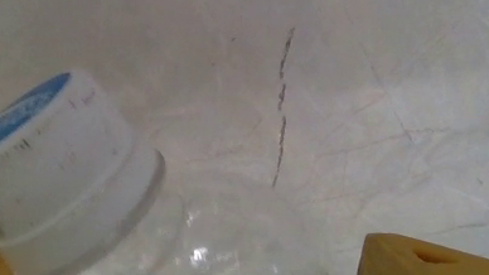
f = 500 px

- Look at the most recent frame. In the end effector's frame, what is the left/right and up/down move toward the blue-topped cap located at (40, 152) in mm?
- left by 23 millimetres, then up by 28 millimetres
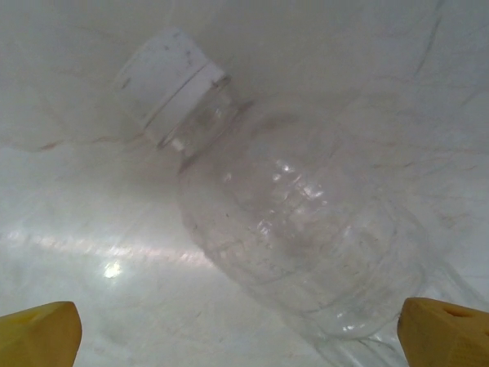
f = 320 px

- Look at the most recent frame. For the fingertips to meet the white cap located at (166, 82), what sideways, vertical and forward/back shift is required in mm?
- left by 29 millimetres, then up by 57 millimetres, then forward by 67 millimetres
